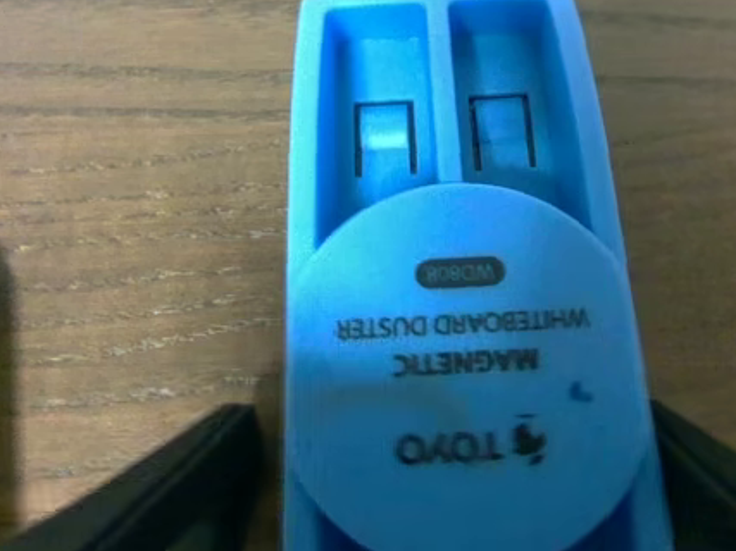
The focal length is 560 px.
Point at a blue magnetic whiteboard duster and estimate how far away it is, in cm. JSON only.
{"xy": [469, 443], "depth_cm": 7.1}
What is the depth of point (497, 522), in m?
0.068
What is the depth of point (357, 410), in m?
0.073
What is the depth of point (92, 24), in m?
0.129
